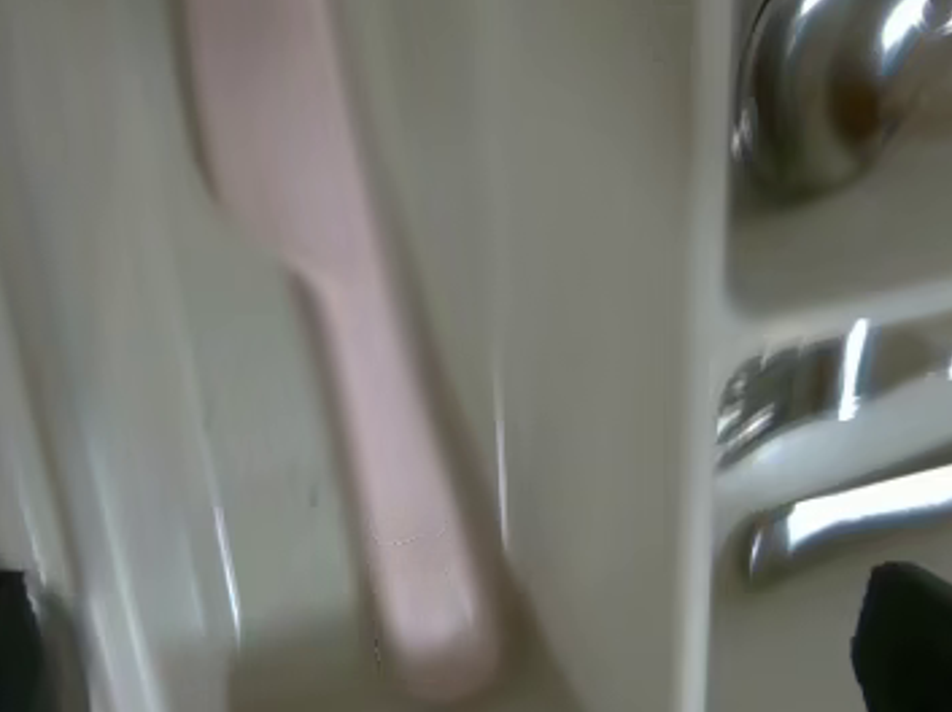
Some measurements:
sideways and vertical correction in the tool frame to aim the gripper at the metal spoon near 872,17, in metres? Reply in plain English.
Move the gripper 0.073 m right and 0.051 m up.
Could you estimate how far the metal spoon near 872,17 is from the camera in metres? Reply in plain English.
Roughly 0.150 m from the viewpoint.
